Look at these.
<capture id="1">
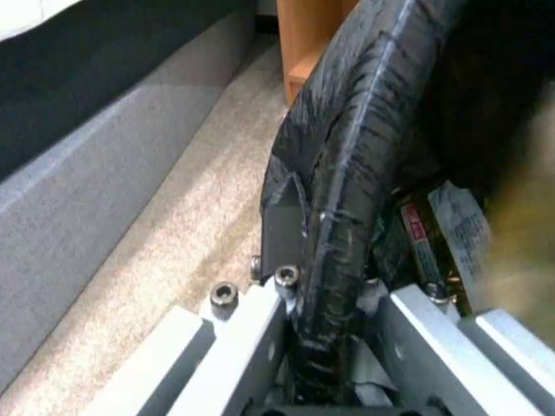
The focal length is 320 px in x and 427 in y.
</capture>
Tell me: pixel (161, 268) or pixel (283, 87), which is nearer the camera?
pixel (161, 268)

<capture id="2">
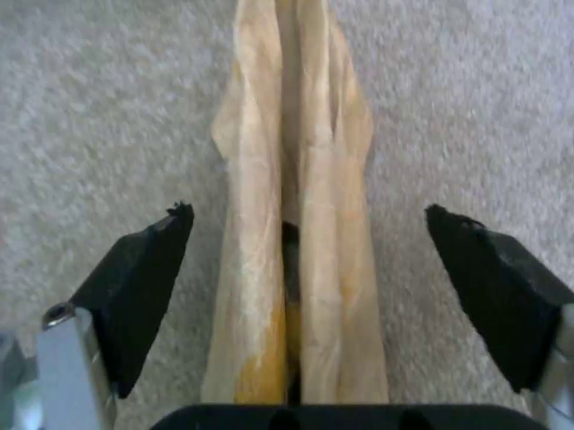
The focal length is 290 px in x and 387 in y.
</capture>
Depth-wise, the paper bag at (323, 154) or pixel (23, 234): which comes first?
the paper bag at (323, 154)

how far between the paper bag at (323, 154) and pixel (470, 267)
approximately 2.3 inches

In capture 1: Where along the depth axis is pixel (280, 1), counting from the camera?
approximately 26.7 inches

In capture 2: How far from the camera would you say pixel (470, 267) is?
approximately 3.9 inches

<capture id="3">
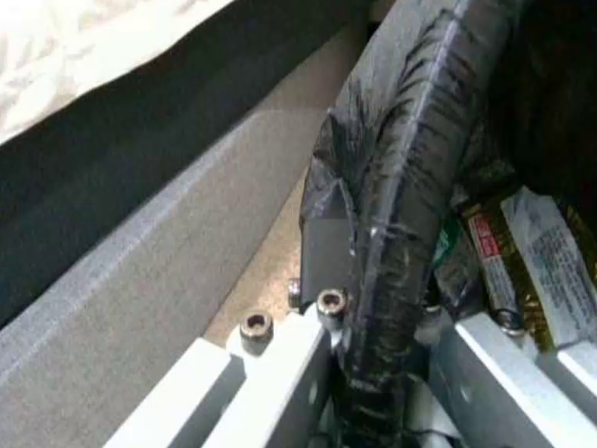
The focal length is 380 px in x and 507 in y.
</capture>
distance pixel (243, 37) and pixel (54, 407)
approximately 15.9 inches

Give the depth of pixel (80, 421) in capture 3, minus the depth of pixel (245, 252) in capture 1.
-4.6 inches

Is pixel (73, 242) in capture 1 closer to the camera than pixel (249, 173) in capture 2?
no

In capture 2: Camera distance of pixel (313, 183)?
approximately 3.8 inches

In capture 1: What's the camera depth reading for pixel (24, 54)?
approximately 15.6 inches

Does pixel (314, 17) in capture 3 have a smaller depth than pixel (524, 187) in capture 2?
no

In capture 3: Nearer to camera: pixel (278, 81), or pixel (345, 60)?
pixel (278, 81)

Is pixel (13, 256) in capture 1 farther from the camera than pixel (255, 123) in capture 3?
no

